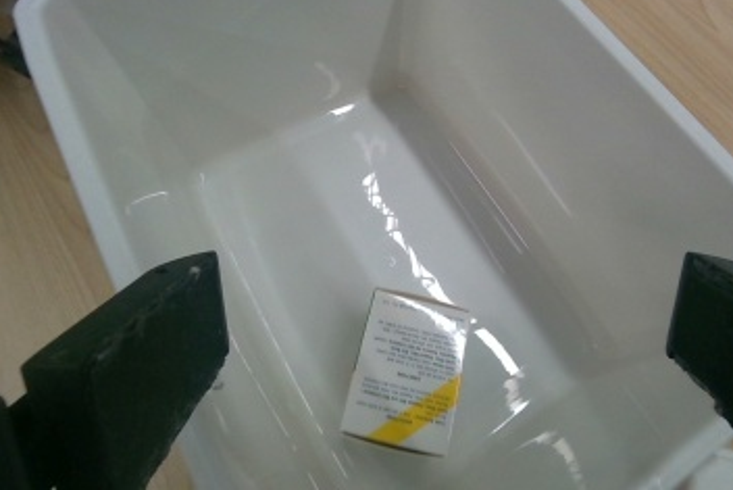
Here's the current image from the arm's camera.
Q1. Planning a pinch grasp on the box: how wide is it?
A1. Probably around 4.5 cm.

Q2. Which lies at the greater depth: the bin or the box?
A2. It would be the box.

